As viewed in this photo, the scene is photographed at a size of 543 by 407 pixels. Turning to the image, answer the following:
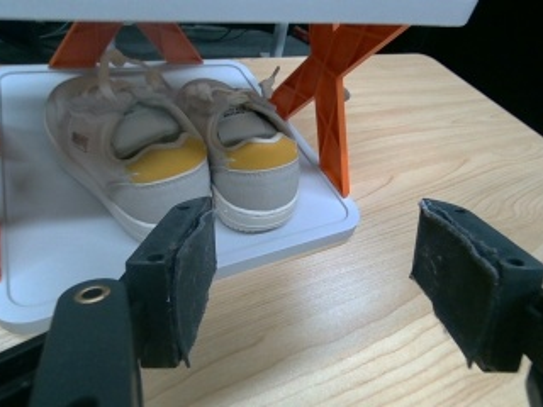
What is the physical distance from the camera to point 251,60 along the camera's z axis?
460mm

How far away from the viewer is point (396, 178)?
347 mm

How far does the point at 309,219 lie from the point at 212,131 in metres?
0.096

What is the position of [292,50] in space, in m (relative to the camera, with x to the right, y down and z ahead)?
(0.125, -0.906, 2.169)

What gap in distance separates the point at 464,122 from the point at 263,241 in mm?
344

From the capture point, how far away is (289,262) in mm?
259

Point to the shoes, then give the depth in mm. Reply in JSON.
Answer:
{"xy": [177, 161], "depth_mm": 207}

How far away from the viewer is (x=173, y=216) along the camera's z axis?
0.301 ft

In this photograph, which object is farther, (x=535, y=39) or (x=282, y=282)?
(x=535, y=39)

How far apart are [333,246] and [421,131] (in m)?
0.224

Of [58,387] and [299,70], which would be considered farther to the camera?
[299,70]

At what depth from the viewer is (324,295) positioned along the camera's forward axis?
244mm

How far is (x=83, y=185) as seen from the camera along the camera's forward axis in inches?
9.91

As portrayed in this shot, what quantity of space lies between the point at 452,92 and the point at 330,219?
0.356 metres

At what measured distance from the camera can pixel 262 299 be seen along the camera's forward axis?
23.5 cm

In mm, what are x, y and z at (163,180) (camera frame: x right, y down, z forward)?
(-59, -13, 205)

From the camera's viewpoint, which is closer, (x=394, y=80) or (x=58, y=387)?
(x=58, y=387)

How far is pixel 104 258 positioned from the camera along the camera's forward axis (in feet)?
0.735
